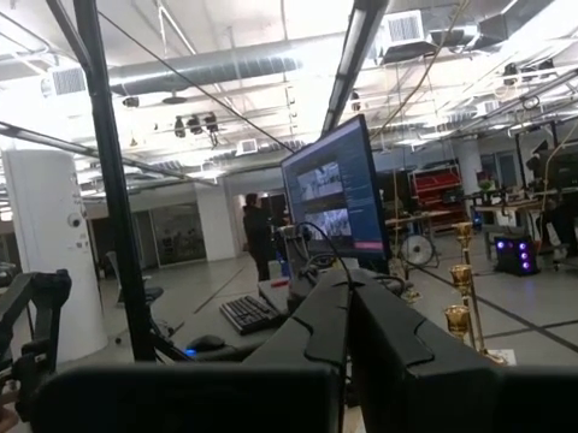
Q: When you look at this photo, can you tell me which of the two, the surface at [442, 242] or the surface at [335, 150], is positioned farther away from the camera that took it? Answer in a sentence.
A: Of the two, the surface at [442, 242] and the surface at [335, 150], the farther is the surface at [442, 242].
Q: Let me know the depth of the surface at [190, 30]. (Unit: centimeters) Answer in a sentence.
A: The surface at [190, 30] appears at a camera distance of 381 centimeters.
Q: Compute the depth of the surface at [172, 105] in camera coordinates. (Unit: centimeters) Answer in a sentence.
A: The camera is separated from the surface at [172, 105] by 529 centimeters.
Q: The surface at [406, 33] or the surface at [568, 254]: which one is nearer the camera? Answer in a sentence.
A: Comparing the surface at [406, 33] with the surface at [568, 254], the nearer to the camera is the surface at [406, 33].
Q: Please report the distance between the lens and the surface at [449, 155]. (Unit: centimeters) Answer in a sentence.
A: The range from the camera to the surface at [449, 155] is 578 centimeters.
